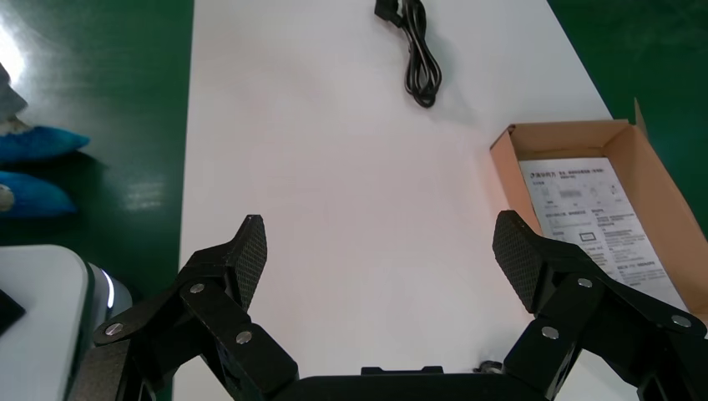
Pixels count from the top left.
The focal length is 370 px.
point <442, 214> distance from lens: 42.7 centimetres
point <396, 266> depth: 39.1 centimetres
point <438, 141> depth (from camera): 47.1 centimetres
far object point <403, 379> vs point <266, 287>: point <266, 287>
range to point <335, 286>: 37.0 centimetres
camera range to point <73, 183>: 59.4 centimetres
